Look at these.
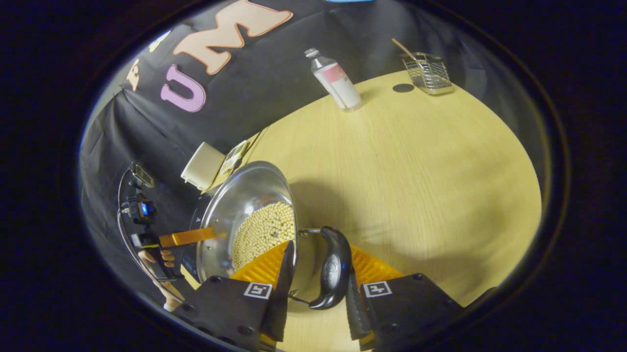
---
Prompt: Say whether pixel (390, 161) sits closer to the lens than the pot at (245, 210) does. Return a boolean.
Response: True

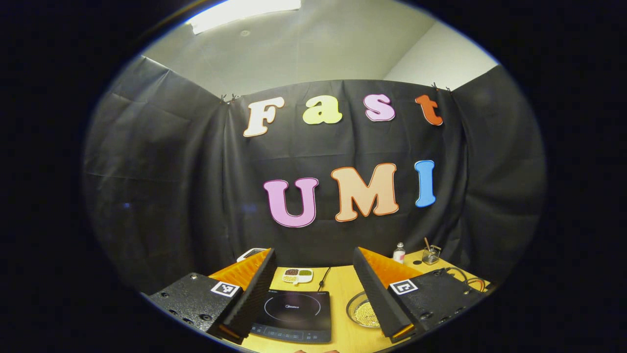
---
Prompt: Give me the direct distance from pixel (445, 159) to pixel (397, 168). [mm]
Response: 379

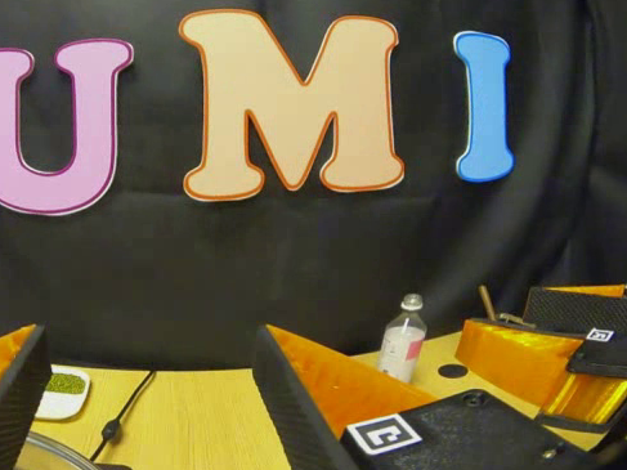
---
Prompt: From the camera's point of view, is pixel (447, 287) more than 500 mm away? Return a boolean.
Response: True

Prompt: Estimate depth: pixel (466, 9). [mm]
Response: 635

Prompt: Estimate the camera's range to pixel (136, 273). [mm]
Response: 556

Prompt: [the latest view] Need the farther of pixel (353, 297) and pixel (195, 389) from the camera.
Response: pixel (353, 297)

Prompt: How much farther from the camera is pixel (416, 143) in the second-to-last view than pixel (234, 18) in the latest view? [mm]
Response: 237

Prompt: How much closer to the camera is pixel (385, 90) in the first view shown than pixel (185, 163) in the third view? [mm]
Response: 234

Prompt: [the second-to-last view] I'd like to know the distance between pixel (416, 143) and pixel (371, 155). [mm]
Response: 313

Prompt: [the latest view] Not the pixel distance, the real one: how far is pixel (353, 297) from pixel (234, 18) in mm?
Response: 520

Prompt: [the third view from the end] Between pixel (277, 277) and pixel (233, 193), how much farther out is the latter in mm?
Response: 208

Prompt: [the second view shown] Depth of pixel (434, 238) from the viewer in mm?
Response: 707

